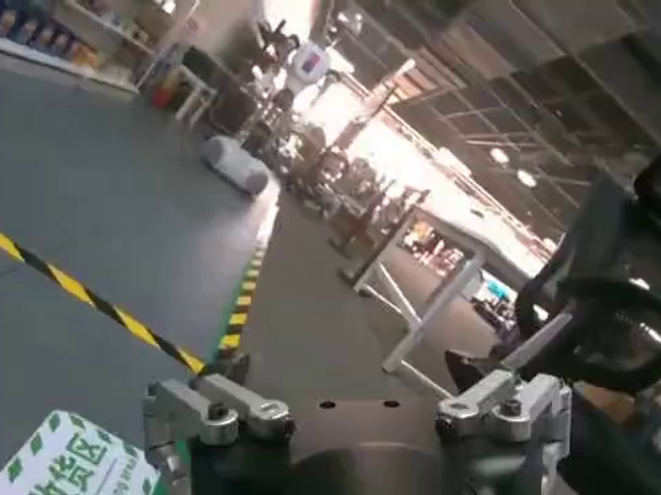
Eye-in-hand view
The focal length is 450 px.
Say the depth of point (51,34). (in feet) Approx. 7.8 feet
How far is point (43,447) from where the picture was taken in feet? Approx. 2.1 feet
Give me the range from the camera to point (112,402). (in feet) Approx. 2.7 feet
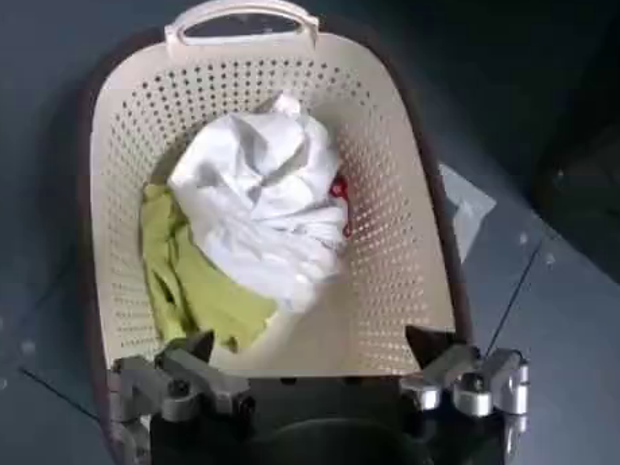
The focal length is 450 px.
Say the depth of point (450,101). (in feet) Approx. 2.2 feet
How far is point (489,256) from where the picture was taken in feet? Approx. 2.0 feet
Give me the range from the camera to point (23,442). (in feet) Approx. 1.6 feet
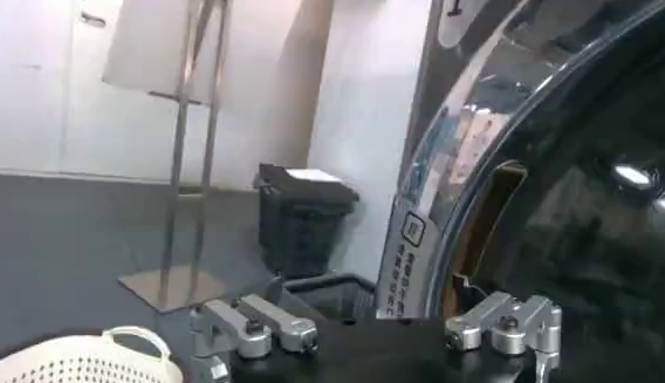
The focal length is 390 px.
Say the depth of point (625,20). (in feet) Approx. 0.6 feet
How far is point (137,75) from where the picture was taken in feet? Approx. 4.1 feet
Give me the range from the camera to point (178,70). (in feet) Approx. 4.3 feet
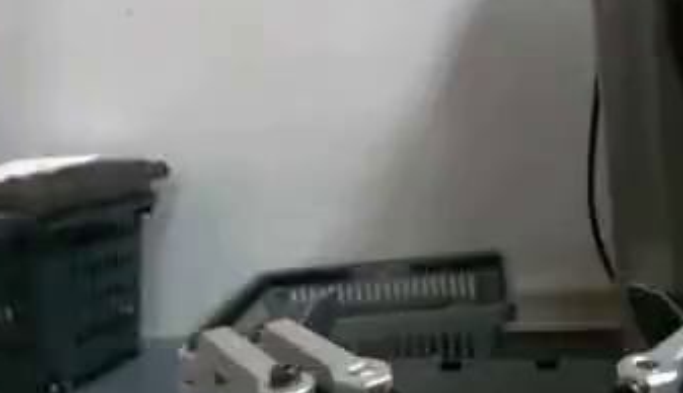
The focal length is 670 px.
Say the depth of point (359,161). (in feet) Approx. 4.7 feet
How far is point (475,124) from where the picture was taken in feet? Approx. 4.3 feet
Give me the range from the camera to point (436,104). (in feet) Approx. 4.4 feet
